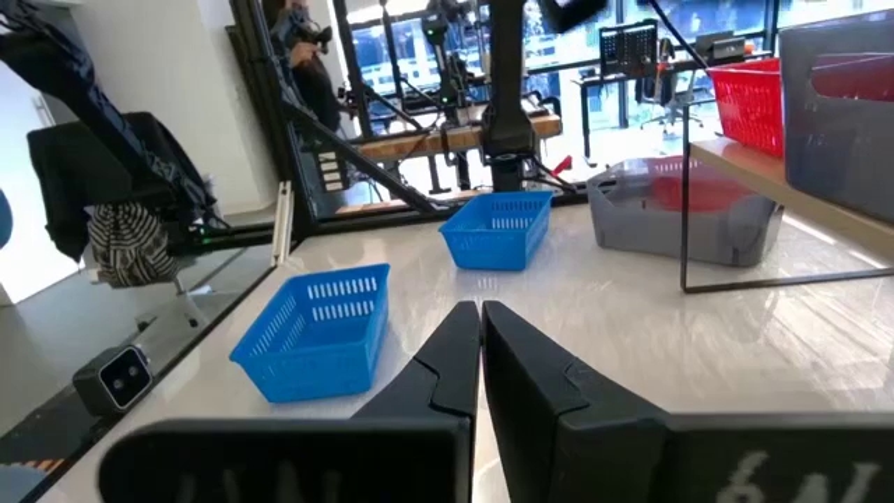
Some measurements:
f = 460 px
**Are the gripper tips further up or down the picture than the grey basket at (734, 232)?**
In the picture, the gripper tips appear further down.

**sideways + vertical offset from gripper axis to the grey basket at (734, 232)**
Go 280 millimeters to the right and 87 millimeters down.

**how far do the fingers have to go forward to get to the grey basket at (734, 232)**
The grey basket at (734, 232) is 339 millimeters ahead.

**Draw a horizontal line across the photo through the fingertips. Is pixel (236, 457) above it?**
No.

